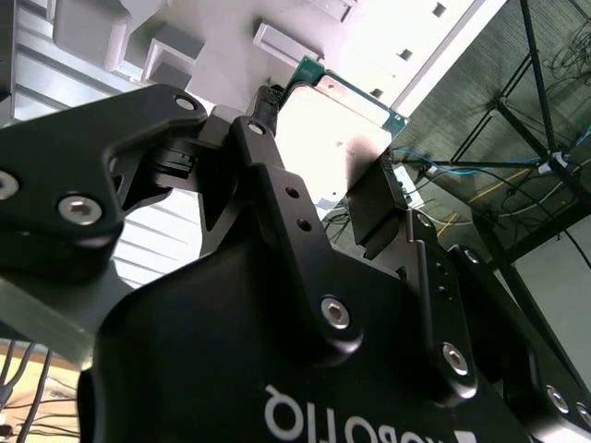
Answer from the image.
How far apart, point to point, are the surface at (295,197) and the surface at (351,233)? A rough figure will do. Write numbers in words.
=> One hundred fifty-eight centimetres
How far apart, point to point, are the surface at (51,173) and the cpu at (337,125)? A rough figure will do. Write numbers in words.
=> Ten centimetres
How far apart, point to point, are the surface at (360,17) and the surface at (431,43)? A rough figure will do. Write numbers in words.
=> Seven centimetres
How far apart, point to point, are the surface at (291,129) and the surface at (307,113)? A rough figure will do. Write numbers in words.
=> One centimetre
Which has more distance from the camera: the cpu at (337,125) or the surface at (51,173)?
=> The cpu at (337,125)
